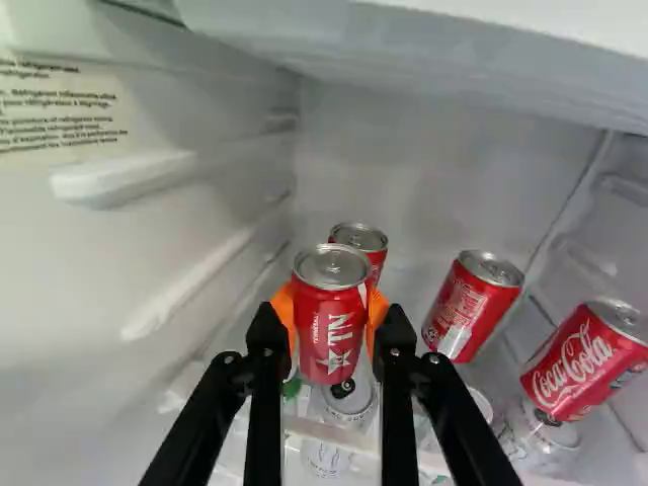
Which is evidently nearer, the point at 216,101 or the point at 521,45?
the point at 521,45

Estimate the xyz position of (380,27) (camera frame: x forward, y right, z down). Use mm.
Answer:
(72, 14, -70)

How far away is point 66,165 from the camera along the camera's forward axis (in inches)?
3.55

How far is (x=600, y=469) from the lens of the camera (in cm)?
20.1

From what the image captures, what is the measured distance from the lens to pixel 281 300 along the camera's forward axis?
15.8 centimetres

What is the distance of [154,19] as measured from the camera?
4.20 inches

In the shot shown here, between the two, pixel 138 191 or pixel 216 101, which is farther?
pixel 216 101

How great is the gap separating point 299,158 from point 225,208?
0.176 m

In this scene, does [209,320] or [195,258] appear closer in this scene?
[195,258]

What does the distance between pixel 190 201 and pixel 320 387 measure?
0.190m

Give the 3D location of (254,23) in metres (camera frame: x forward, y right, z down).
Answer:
(0.082, -0.028, -0.081)

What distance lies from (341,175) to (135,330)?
0.952 feet

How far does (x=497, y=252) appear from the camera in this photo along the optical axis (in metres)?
0.356

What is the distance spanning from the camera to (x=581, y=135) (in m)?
0.271

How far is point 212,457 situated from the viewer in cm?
9.5

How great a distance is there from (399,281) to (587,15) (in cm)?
37.5

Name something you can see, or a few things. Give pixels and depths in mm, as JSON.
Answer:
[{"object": "upright red can", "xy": [331, 325], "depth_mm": 162}, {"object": "tilted red can", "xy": [474, 305], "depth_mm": 208}, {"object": "fridge wall", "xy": [122, 264], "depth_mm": 126}]

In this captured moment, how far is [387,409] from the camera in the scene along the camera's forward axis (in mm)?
100
